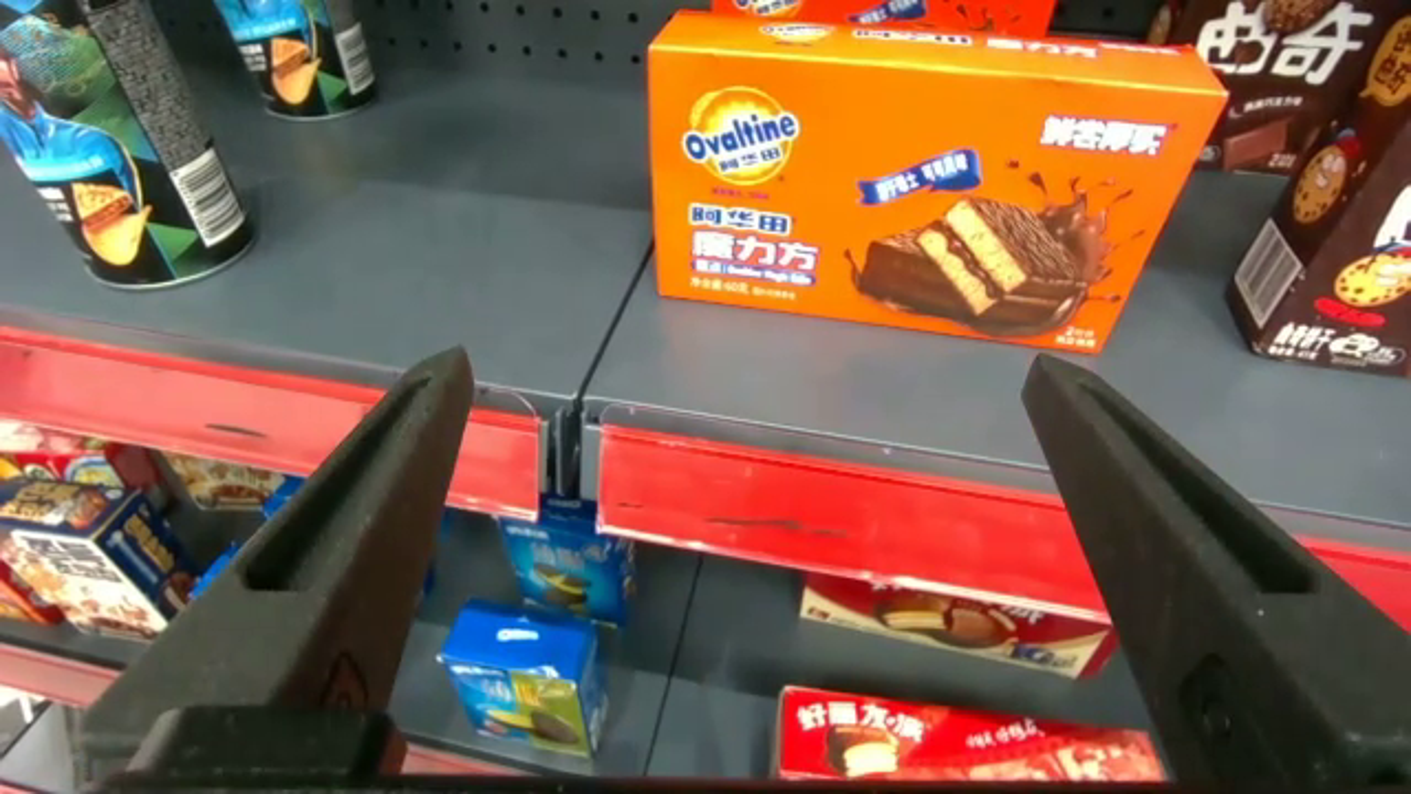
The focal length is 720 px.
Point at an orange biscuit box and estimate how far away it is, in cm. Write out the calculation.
Location: (927, 164)
Opposite edges: (654, 165), (1173, 202)
Apparent size = sqrt((1173 - 654)^2 + (202 - 165)^2) = 520 px
Actual size: about 17.2 cm
Depth = focal length * actual size / apparent size = 720 * 17.2 / 520 = 23.8 cm
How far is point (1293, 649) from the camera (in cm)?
6.8
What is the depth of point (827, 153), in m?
0.24
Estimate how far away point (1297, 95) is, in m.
0.35
